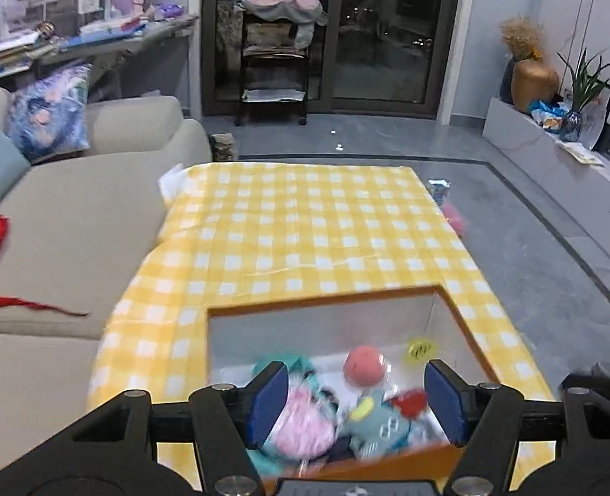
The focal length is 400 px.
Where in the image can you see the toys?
[349,410]

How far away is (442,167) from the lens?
6.755 ft

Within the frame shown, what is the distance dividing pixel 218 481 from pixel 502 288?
140.2 cm

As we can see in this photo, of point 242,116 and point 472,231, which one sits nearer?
point 472,231

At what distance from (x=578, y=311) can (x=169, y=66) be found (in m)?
2.530

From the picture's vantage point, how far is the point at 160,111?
4.045 ft

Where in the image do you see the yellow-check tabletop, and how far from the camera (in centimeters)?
(300,232), 77.3 centimeters

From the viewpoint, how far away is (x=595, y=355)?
3.291 ft

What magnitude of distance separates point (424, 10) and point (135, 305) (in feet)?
8.822

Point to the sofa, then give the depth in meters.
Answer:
(68,237), 0.744 meters

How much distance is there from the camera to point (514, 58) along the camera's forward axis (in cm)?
213.6

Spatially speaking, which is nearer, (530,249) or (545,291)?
(545,291)

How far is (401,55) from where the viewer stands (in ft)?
8.423

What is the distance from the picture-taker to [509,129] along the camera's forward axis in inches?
87.33

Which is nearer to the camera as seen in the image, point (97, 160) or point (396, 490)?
point (396, 490)

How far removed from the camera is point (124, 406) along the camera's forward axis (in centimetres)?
8.8

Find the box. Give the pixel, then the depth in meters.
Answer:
(333, 310), 0.486 meters

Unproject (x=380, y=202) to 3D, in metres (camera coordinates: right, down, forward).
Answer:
(0.166, -0.103, 0.884)

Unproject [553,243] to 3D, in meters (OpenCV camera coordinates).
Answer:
(1.070, -0.035, 1.511)

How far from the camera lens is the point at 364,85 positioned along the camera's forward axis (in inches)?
105.99

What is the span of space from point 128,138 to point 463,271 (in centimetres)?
104.4
